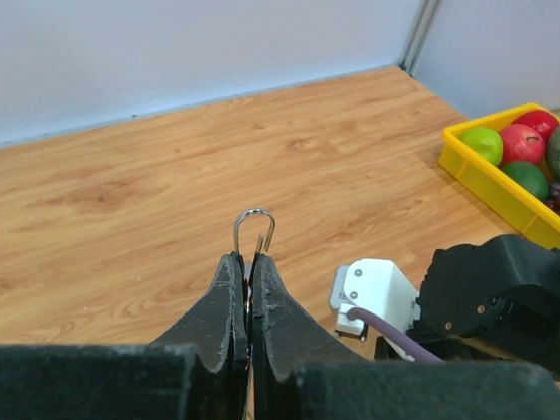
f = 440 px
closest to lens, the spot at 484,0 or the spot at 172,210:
spot at 172,210
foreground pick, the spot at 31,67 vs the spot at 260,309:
spot at 260,309
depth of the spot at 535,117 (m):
0.752
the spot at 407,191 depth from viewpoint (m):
0.672
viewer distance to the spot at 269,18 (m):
0.737
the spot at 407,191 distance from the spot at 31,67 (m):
0.570
